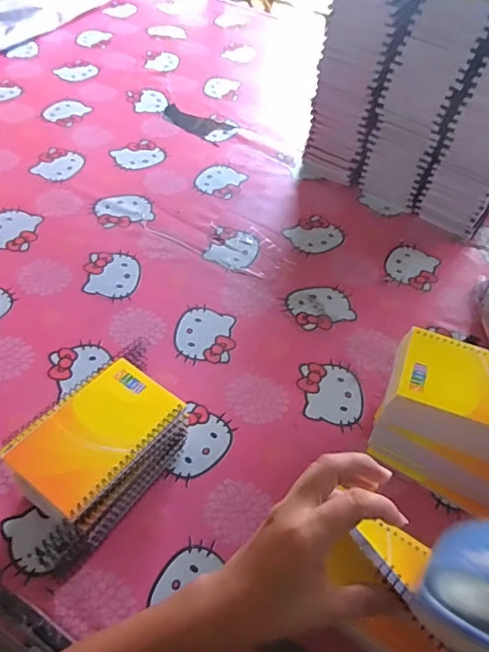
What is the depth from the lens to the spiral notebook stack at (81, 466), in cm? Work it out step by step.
Edges: (185, 404), (29, 571)
Real size parallel to the image plane ≈ 20.7 cm
Apparent size = √((185 − 29)² + (571 − 404)²) = 229 px
Focal length ≈ 510 px
Distance = focal length × real size ÷ apparent size = 510 × 20.7 ÷ 229 = 46.1 cm
